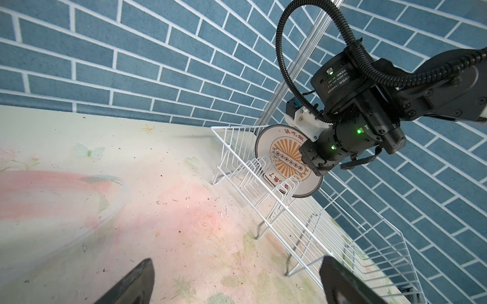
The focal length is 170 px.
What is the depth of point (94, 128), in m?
0.35
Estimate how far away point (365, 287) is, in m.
0.07
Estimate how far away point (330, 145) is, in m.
0.27
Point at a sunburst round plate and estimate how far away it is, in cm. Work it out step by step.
Pixel: (279, 139)
Endpoints: (273, 124), (301, 197)
Size in the image = √((301 - 273)² + (197 - 124)²) = 78 px
Physical size ≈ 19.0 cm
Depth = focal length × physical size / size in the image = 170 × 19.0 / 78 = 41.4 cm
